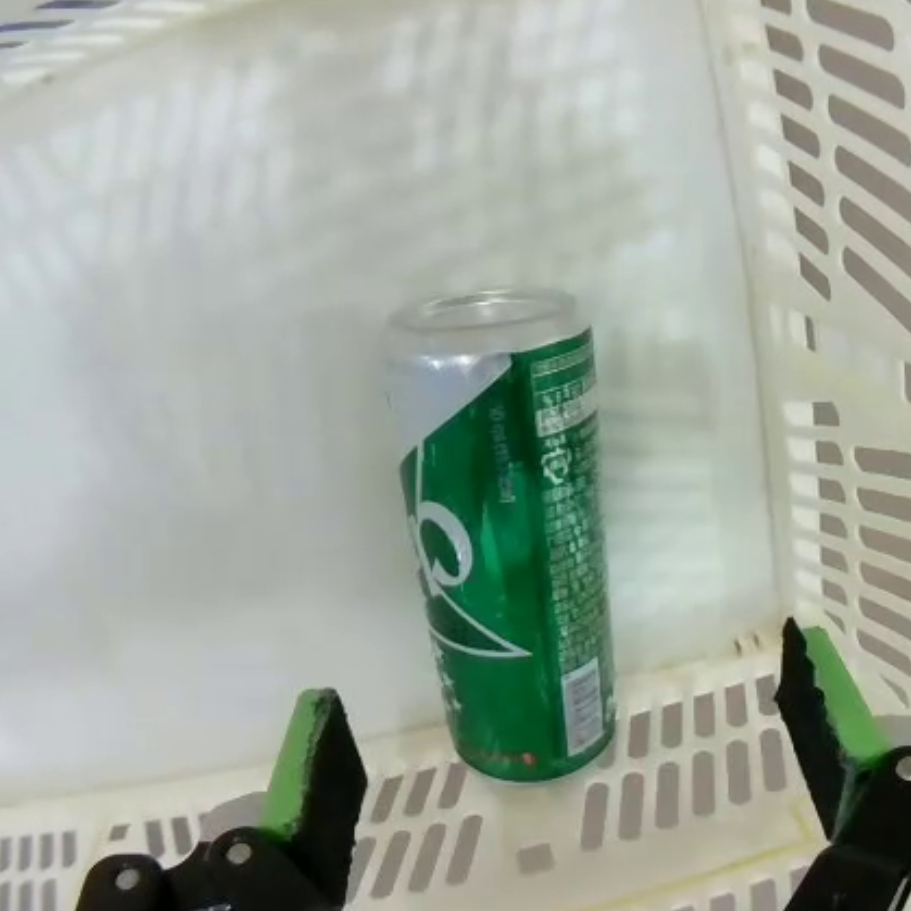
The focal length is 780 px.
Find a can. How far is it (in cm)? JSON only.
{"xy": [494, 379], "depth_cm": 17.7}
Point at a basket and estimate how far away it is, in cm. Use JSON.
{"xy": [146, 166], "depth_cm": 18.2}
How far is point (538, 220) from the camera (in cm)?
20.6
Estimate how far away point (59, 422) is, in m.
0.20
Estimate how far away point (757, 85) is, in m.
0.19
